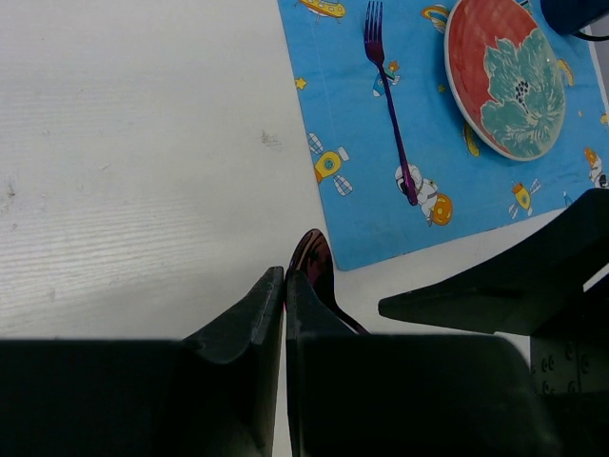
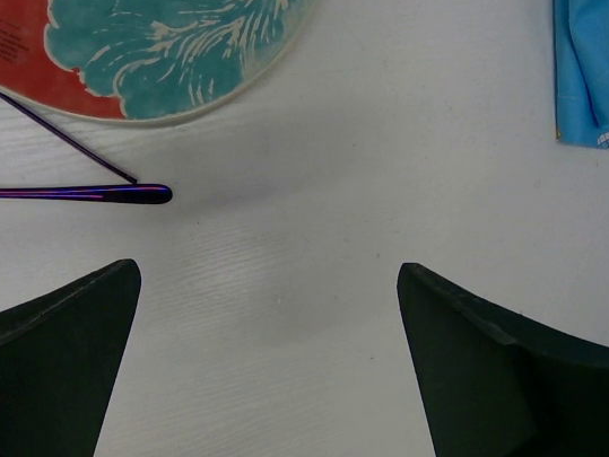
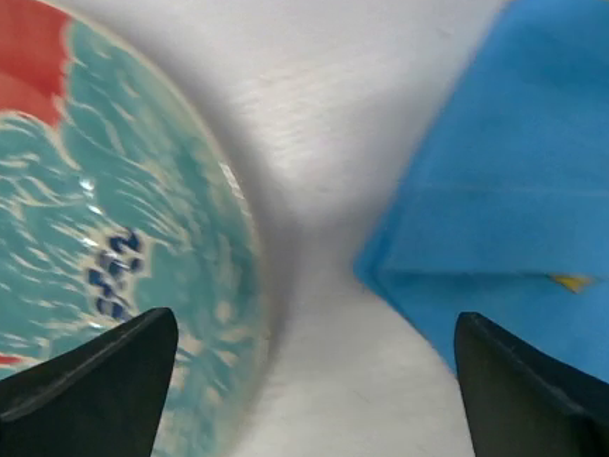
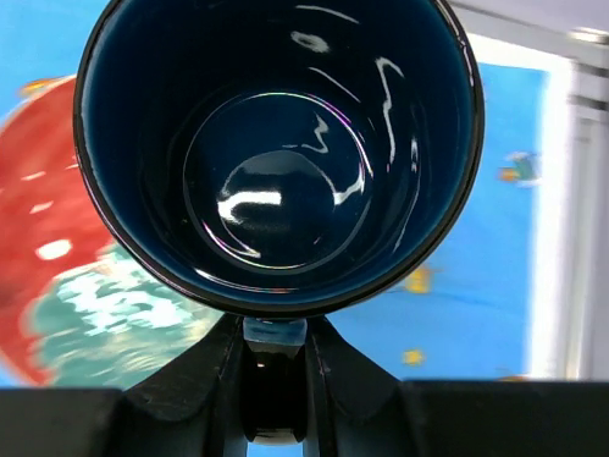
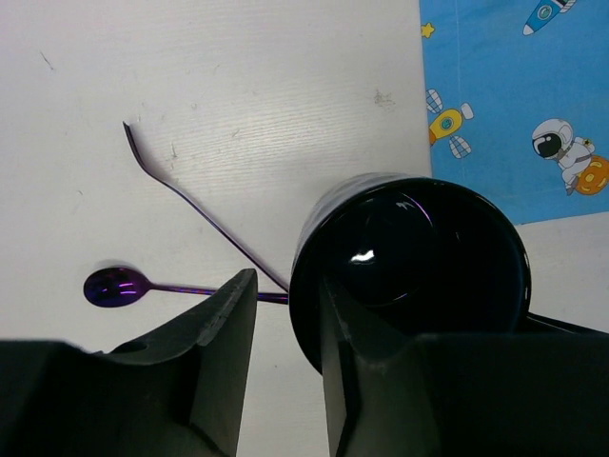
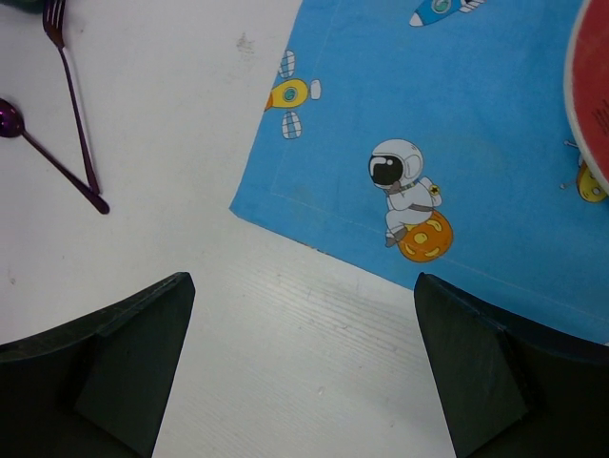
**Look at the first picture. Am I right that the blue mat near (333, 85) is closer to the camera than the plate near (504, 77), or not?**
Yes.

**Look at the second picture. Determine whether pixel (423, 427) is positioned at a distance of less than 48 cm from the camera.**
Yes.

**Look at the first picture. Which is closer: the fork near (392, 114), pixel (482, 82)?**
The fork near (392, 114).

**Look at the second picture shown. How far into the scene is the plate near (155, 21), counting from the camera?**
21.6 cm.

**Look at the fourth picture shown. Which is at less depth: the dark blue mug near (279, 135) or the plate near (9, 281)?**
The dark blue mug.

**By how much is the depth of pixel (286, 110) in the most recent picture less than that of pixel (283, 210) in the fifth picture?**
6.0 cm.

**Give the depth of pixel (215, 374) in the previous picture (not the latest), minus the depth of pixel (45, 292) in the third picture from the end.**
-19.7 cm.

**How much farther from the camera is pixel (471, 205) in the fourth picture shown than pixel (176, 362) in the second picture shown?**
8.2 cm.

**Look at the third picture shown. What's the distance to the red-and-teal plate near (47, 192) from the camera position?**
20.6 cm.

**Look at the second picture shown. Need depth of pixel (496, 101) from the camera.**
29.5 cm.

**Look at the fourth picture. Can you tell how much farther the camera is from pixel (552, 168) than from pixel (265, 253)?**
21.5 cm.

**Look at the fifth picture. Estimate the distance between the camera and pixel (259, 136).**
33.0 cm.

